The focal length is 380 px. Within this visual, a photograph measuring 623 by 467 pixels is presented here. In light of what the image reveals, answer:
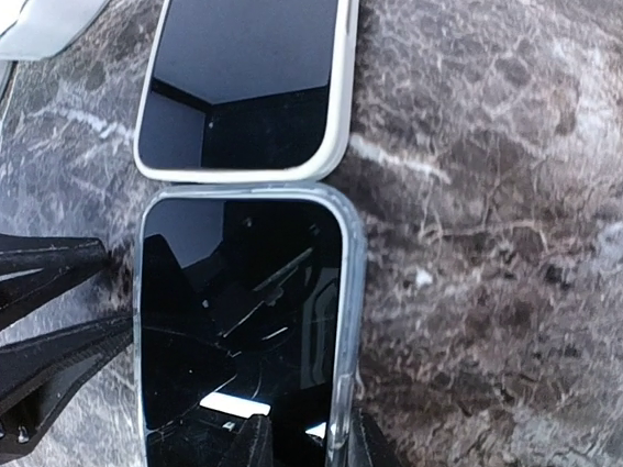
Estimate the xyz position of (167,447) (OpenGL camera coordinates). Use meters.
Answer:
(-0.049, -0.073, -0.108)

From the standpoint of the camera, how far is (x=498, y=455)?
0.268 feet

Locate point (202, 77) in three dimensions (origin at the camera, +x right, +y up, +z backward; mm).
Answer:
(-34, 49, -109)

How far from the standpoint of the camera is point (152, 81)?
0.12 m

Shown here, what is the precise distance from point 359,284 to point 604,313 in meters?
0.07

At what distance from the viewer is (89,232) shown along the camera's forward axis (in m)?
0.14

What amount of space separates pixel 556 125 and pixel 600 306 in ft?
0.16

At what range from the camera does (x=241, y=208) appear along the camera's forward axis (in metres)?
0.10

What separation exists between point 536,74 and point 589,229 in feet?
0.14

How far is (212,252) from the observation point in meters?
0.10

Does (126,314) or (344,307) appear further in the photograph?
(126,314)

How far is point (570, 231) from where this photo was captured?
0.08 m

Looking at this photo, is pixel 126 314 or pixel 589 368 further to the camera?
pixel 126 314

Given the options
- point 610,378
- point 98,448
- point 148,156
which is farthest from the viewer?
point 98,448

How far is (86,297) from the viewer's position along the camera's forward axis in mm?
142

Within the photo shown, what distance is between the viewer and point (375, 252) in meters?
0.10

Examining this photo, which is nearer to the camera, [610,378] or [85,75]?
[610,378]

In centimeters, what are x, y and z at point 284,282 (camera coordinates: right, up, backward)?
(-0.7, -1.3, -9.5)

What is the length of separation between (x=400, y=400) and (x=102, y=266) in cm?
12.0

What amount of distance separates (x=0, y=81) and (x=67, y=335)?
0.23 meters

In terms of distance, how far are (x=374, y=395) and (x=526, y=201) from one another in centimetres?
6.5

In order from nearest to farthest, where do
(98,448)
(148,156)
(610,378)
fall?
(610,378)
(148,156)
(98,448)

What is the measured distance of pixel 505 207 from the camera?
0.285ft
